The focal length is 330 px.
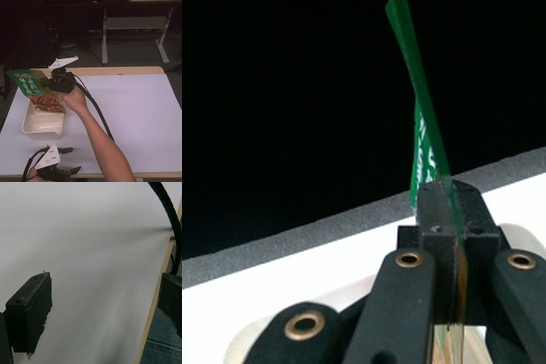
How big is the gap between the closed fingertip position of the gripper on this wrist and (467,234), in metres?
0.038

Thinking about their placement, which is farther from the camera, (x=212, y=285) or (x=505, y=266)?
(x=212, y=285)

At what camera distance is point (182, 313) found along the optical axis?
367 millimetres

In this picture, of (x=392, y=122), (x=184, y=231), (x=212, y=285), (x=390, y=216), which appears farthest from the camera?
(x=390, y=216)

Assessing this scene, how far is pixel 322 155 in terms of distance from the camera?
36.94 inches

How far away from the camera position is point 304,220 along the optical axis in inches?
42.03

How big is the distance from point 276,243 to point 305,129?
0.633m

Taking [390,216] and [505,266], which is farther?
[390,216]

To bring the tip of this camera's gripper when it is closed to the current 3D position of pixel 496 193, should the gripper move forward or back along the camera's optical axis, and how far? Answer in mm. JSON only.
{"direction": "forward", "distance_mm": 310}

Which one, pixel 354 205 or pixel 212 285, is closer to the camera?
pixel 212 285

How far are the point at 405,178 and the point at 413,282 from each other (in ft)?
3.254

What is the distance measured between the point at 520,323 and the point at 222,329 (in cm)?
35.4

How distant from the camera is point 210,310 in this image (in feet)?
1.195

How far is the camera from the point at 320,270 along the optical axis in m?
0.377

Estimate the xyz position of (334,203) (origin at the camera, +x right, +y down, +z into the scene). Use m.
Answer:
(-0.087, 0.068, 1.046)

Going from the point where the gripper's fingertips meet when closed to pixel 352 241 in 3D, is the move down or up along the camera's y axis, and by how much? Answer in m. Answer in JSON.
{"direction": "down", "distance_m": 0.065}

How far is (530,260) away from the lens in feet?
0.214

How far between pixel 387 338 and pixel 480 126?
3.624 feet

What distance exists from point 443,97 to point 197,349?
86.1 cm

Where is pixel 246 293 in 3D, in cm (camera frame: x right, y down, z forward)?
(-12.4, 11.9, 37.3)

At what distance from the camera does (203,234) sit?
104.4cm

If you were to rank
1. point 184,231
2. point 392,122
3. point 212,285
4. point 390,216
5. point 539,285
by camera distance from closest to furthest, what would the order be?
point 539,285, point 212,285, point 392,122, point 184,231, point 390,216

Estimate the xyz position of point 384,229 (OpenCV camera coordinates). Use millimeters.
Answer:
(26, 59, 407)

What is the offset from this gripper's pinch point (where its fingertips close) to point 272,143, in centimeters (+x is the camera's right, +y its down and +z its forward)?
(-25.7, -10.6, 78.3)

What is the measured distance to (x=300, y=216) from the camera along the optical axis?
3.447 feet

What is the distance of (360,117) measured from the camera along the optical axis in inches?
35.04

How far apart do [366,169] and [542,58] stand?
64.2 cm
